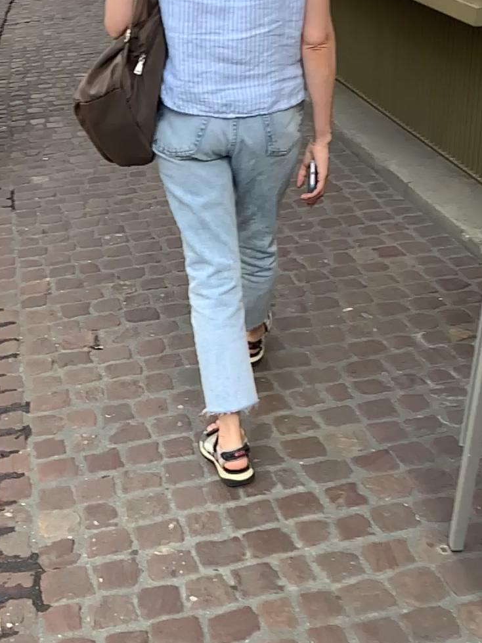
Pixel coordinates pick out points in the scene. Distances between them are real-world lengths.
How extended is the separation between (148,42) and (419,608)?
130 cm

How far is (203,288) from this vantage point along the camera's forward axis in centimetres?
243

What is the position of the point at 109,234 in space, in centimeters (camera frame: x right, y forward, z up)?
(-51, 407, 34)

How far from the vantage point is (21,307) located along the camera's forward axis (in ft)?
11.4

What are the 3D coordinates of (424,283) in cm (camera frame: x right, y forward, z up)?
(61, 353, 13)

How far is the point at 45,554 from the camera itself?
2.32 m

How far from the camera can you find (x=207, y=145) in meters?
2.32

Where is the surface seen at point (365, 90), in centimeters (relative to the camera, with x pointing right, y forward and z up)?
(54, 466, 101)

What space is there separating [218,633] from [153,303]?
5.20 ft

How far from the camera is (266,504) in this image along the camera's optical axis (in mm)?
2458

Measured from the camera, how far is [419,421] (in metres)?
2.76

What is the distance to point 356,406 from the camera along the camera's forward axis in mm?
2834

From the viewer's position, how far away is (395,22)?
13.3 feet

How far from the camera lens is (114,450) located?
269 cm
